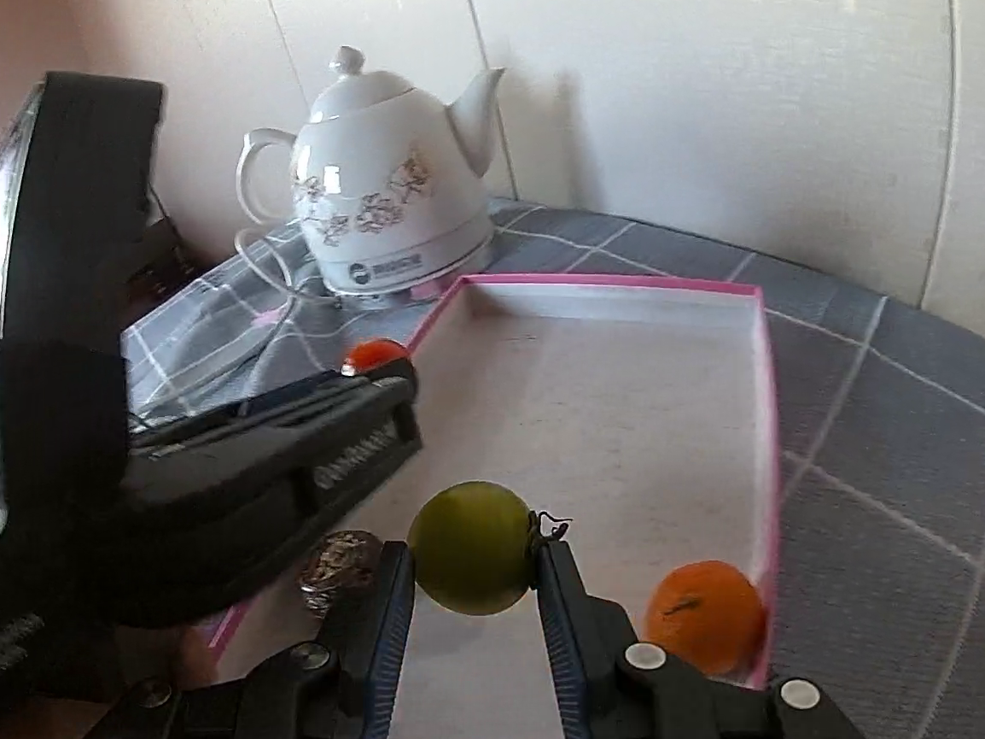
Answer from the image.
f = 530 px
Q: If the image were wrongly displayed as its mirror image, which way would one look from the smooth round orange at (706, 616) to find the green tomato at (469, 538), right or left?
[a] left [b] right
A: [b]
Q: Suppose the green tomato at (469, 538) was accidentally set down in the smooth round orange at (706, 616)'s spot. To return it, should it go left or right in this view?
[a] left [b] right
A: [a]
